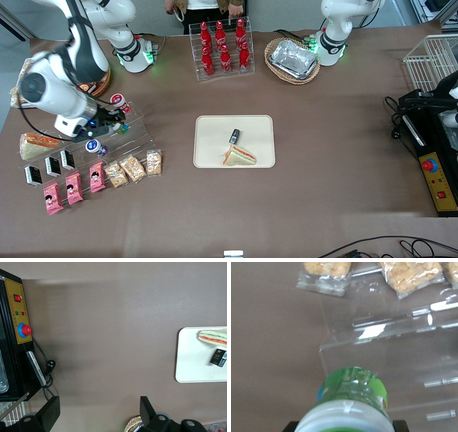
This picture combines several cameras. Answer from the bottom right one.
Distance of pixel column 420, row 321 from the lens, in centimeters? 39.9 centimeters
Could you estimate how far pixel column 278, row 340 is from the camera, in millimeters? 442 millimeters
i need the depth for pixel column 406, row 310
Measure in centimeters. 39.7 centimeters
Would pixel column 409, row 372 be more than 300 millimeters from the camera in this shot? Yes
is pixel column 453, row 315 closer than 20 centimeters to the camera No
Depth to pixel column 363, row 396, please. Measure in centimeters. 14.5 centimeters
